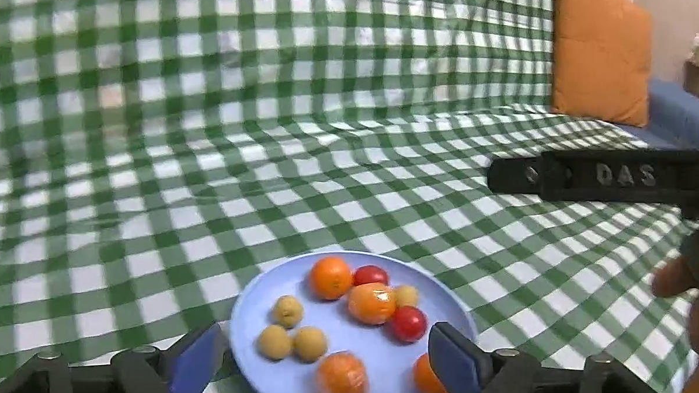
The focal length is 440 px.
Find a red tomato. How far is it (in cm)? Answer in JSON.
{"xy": [409, 323], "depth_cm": 35.1}
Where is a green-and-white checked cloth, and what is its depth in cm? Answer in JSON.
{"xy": [136, 93], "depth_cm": 57.1}
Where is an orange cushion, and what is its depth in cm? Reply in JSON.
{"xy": [601, 30], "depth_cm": 97.1}
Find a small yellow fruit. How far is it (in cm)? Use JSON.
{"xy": [273, 341], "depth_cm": 32.8}
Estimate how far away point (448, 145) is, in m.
0.749
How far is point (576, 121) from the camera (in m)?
0.988
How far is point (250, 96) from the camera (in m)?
0.669
